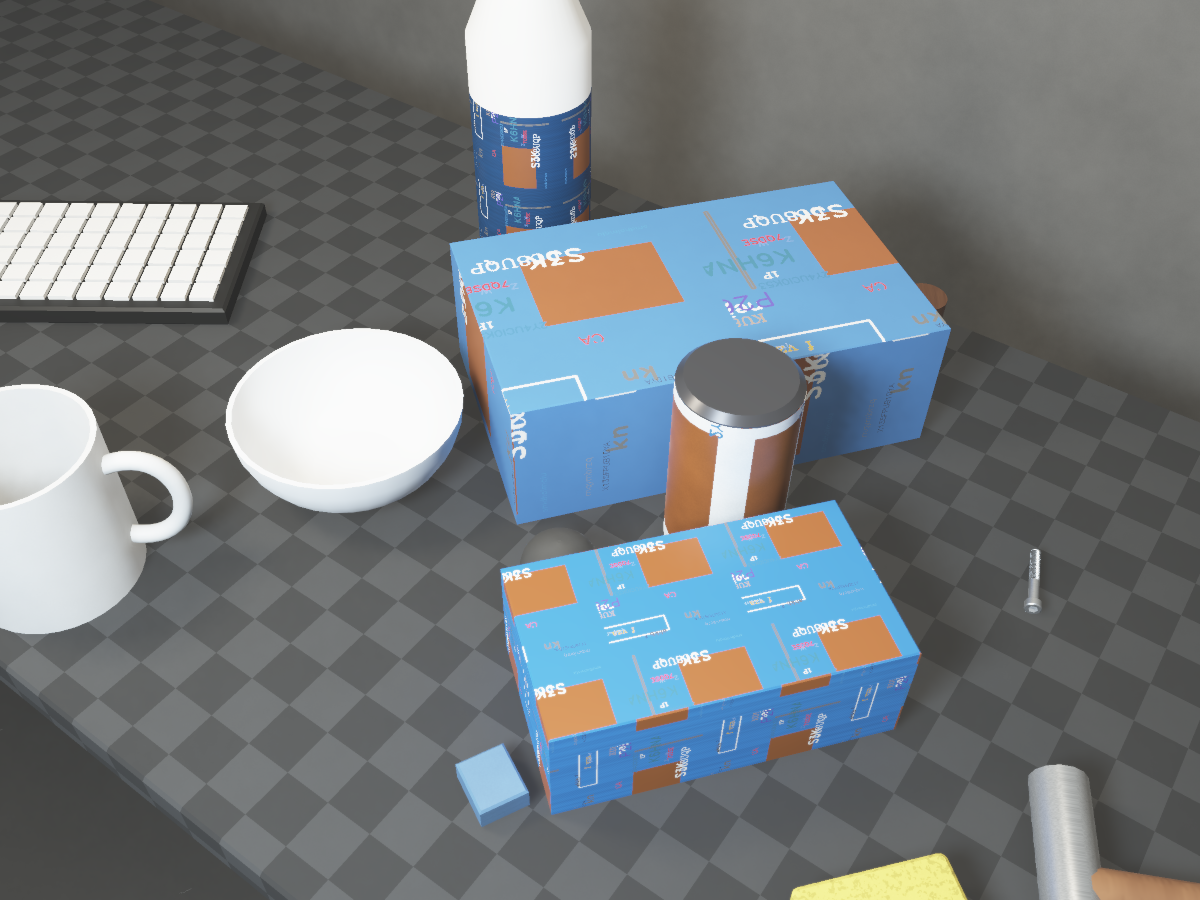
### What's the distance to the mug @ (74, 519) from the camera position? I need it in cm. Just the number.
58.0

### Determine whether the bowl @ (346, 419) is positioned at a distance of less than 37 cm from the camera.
No.

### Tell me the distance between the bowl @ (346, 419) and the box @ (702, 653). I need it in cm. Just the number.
30.1

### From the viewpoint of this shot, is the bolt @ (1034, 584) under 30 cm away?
No.

